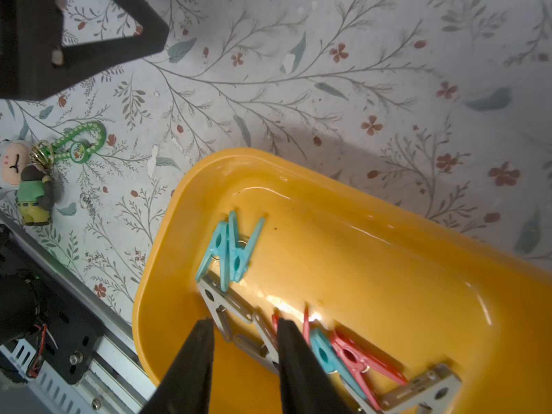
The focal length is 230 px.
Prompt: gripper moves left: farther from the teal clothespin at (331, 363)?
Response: yes

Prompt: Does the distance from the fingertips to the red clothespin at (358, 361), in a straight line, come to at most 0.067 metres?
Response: no

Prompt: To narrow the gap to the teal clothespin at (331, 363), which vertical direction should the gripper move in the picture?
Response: down

